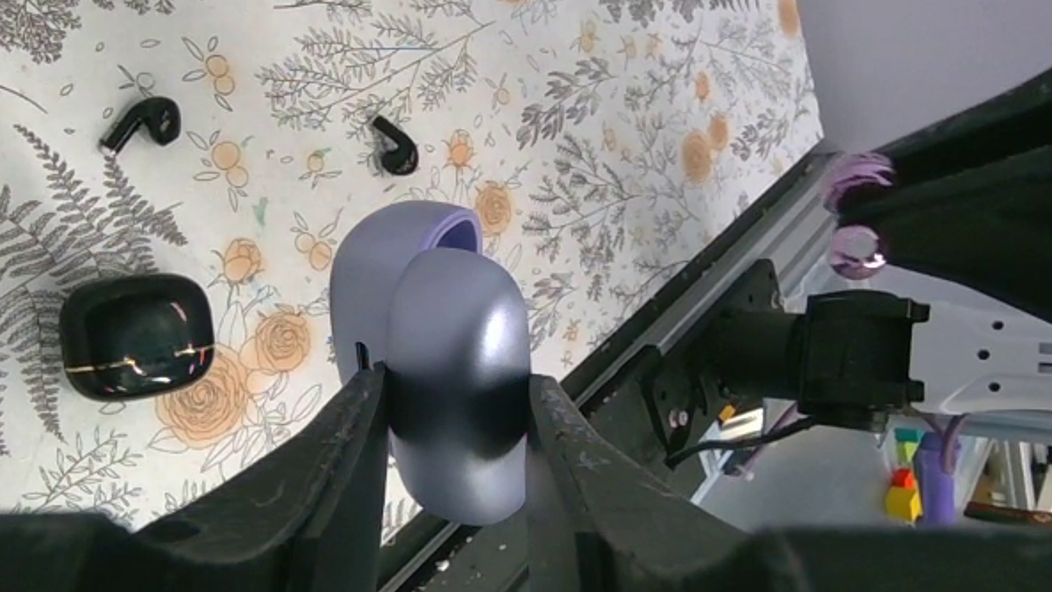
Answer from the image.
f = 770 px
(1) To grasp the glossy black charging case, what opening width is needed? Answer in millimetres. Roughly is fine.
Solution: Approximately 51 mm
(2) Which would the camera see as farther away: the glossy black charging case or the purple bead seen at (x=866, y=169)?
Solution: The glossy black charging case
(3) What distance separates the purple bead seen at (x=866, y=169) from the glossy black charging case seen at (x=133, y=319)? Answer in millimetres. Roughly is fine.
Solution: Approximately 234 mm
